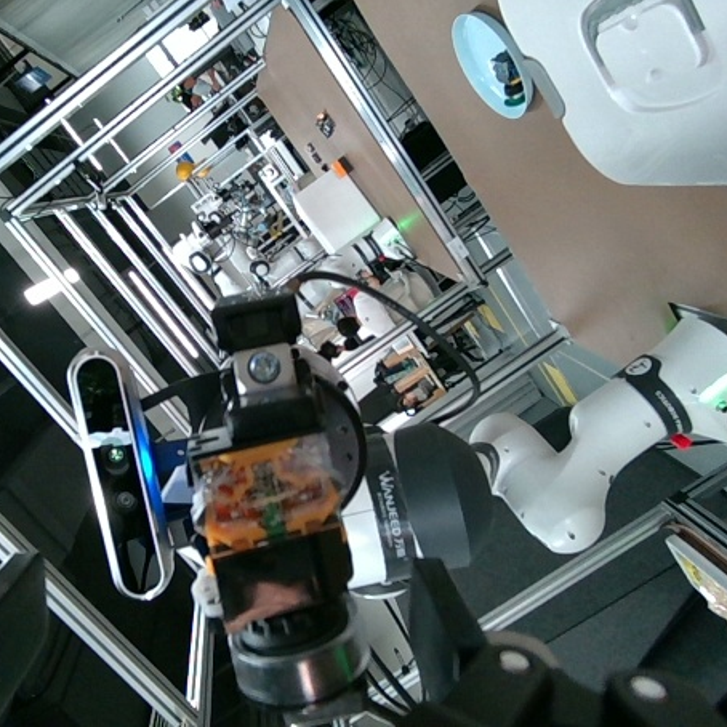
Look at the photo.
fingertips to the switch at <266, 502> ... 27 millimetres
